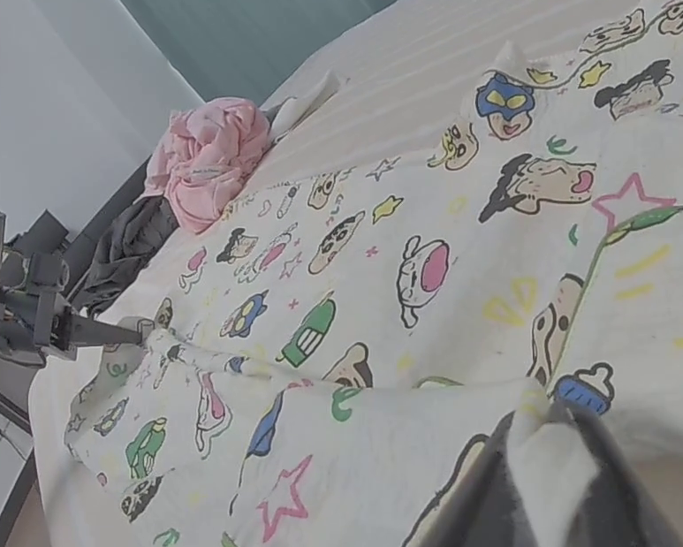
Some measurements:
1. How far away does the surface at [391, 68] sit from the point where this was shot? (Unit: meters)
0.601 m
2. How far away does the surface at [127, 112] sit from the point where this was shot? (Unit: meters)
2.589 m
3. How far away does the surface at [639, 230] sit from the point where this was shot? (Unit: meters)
0.112 m
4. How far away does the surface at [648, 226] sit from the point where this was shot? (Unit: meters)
0.110 m
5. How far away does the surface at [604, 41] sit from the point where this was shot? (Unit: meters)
0.227 m
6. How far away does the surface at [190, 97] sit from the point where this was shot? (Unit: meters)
2.673 m
